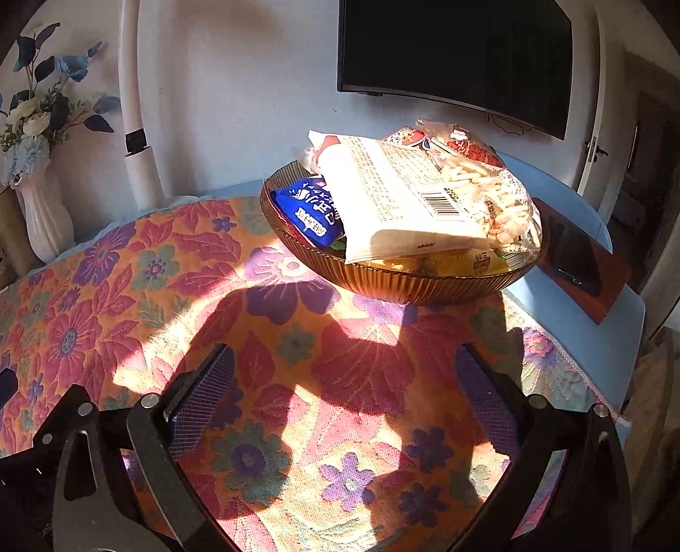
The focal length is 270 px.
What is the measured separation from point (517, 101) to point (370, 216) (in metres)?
0.681

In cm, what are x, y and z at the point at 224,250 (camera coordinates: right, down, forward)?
(-12.5, -2.8, 26.9)

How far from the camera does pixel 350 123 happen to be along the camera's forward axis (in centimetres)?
46.1

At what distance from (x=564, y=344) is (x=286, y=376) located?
248 mm

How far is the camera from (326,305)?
20.9 cm

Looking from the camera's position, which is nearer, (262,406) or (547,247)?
(262,406)

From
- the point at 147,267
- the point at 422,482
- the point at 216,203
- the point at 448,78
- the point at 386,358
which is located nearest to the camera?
the point at 422,482

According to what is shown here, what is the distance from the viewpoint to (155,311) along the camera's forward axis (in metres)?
0.197

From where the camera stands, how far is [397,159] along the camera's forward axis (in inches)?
7.30

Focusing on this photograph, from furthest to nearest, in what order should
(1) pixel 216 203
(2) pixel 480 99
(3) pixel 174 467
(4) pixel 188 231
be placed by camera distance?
(2) pixel 480 99 → (1) pixel 216 203 → (4) pixel 188 231 → (3) pixel 174 467

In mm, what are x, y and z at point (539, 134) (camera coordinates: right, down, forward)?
(789, -555, 727)

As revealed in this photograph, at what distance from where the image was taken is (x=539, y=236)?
5.99 inches

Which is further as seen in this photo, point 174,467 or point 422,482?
point 422,482

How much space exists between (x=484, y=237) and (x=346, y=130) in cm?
41.6

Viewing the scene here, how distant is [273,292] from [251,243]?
8.4 centimetres

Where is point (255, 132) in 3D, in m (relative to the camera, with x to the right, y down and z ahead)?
(-0.146, -0.246, 0.398)

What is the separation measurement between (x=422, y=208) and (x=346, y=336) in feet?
0.332

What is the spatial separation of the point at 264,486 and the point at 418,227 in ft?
0.531

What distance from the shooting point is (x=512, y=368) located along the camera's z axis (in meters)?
0.159

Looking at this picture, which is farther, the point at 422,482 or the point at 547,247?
the point at 547,247

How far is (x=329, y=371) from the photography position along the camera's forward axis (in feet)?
0.542

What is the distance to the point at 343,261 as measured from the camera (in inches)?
5.48

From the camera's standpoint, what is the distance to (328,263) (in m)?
0.149
